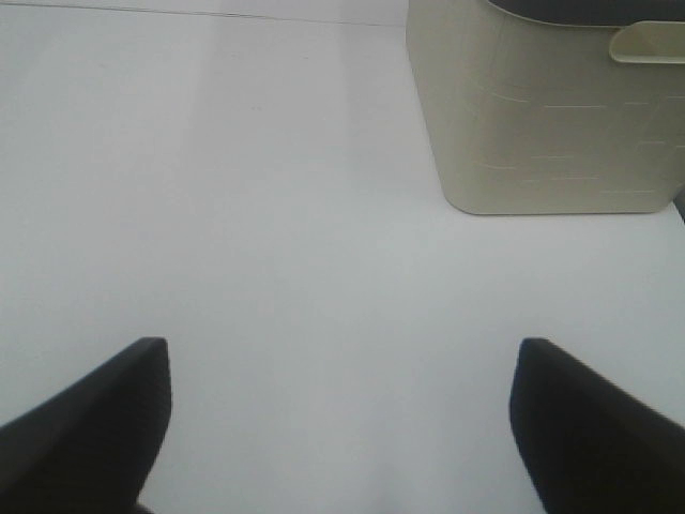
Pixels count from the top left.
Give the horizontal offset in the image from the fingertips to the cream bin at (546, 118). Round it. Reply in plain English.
Laterally, the cream bin at (546, 118) lies away from the gripper tips by 0.16 metres right.
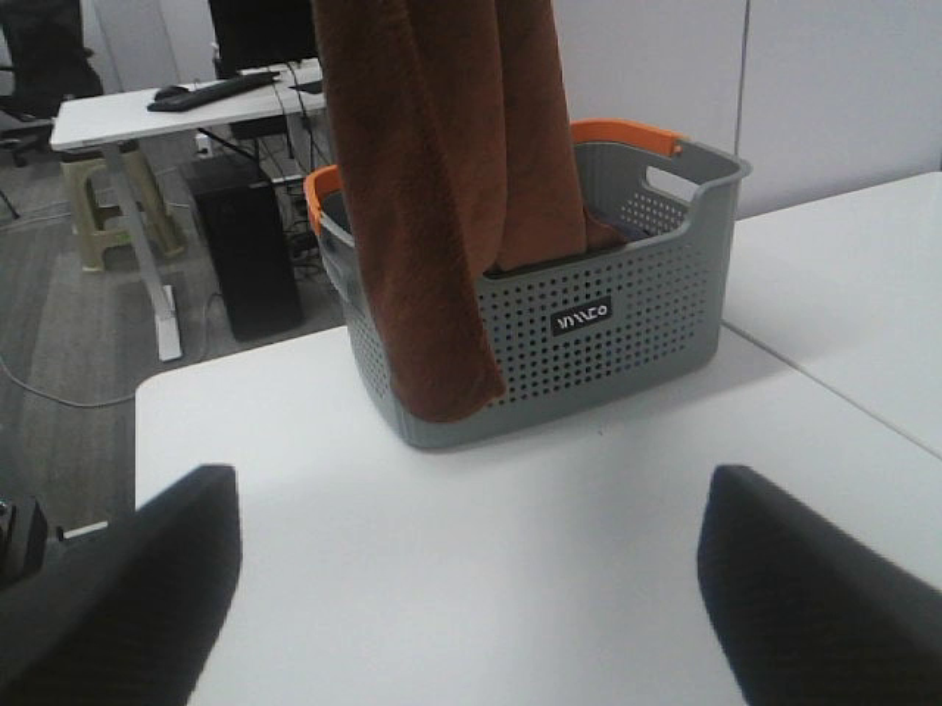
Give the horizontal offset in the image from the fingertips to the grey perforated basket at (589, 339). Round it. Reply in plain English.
Laterally, the grey perforated basket at (589, 339) lies away from the gripper tips by 0.09 metres right.
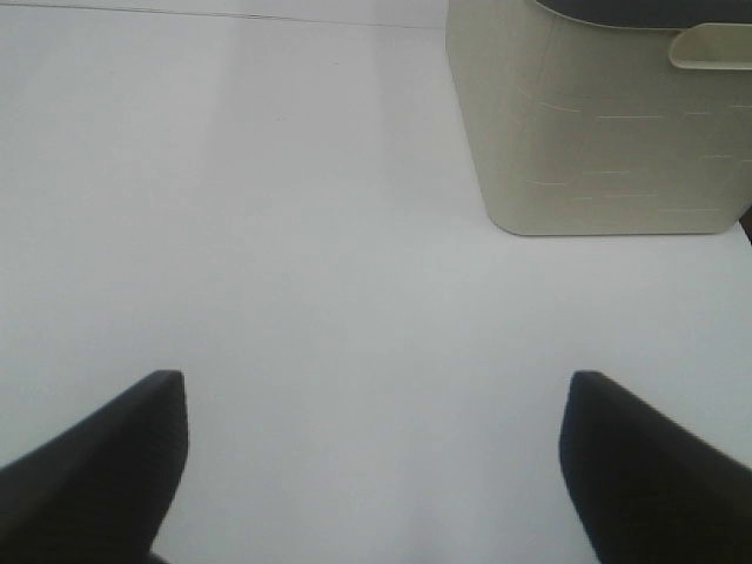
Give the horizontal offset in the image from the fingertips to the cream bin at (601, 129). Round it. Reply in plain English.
Laterally, the cream bin at (601, 129) lies away from the gripper tips by 0.16 metres right.
